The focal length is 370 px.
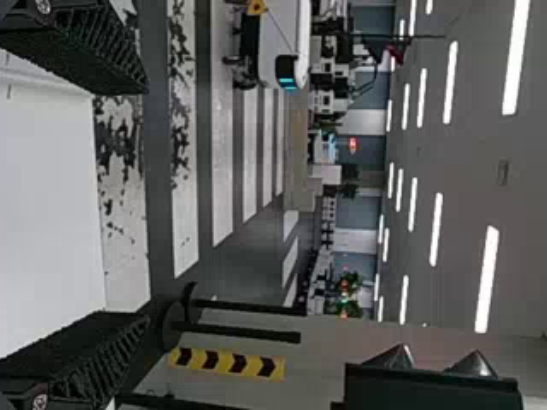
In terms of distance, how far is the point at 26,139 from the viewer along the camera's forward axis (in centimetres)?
46.1

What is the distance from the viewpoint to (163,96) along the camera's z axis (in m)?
2.28

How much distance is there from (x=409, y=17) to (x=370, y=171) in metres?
4.99

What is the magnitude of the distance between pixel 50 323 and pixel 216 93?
286.6 centimetres

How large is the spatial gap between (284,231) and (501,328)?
4.08 m

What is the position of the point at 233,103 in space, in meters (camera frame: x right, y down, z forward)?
(-0.385, -0.986, 3.602)

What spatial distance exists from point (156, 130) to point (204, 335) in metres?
1.46

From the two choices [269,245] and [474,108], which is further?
[269,245]

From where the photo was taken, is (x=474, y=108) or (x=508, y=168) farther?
(x=474, y=108)

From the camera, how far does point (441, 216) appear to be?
5.92 m

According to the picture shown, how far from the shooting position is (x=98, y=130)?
172.6 centimetres

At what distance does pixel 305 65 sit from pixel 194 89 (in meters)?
1.27

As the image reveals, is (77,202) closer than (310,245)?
Yes

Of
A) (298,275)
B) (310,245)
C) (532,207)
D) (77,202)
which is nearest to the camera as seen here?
(77,202)

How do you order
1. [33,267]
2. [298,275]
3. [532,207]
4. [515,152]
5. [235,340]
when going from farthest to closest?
[298,275], [515,152], [532,207], [235,340], [33,267]

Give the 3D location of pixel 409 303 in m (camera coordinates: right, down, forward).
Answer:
(2.922, 2.116, 7.850)

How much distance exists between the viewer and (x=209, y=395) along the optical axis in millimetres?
2240

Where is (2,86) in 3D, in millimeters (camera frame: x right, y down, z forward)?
(-306, -134, 426)

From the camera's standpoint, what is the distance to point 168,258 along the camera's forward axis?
247.3cm

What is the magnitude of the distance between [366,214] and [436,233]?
6.97 metres

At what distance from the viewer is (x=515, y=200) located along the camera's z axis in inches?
131.73

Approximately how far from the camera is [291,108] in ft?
22.64

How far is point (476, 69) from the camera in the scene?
463.4cm
